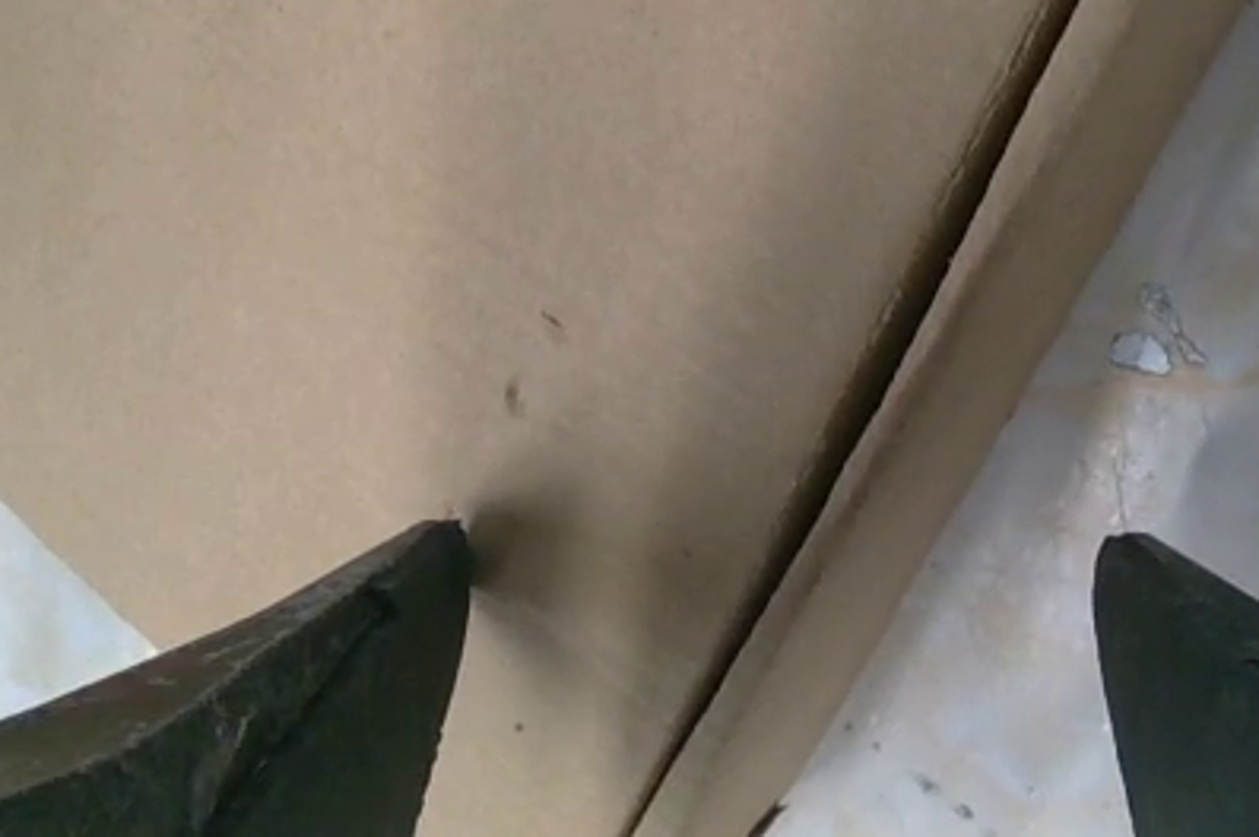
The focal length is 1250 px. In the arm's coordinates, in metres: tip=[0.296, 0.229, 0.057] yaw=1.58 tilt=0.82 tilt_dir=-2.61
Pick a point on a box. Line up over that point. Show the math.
Box: pixel (550, 90)
Where the gripper would land: (767, 571)
Error right in the image ≈ -0.017 m
Error up in the image ≈ 0.055 m
Image right, in the arm's axes = (cos(yaw), sin(yaw)) = (cos(1.58), sin(1.58)) = (-0.009, 1.000)
Image up, in the arm's axes = (-sin(yaw), cos(yaw)) = (-1.000, -0.009)
Move = error right · image right + error up · image up = -0.017 · (-0.009, 1.000) + 0.055 · (-1.000, -0.009) = (-0.055, -0.017) m
New position = tip + move = (0.296, 0.229) + (-0.055, -0.017) = (0.241, 0.212) m
Length of the move = √((-0.055)² + (-0.017)²) = 0.058 m
Lined up before moving (within 0.02 m)? 0.058 ≥ 0.02, so no
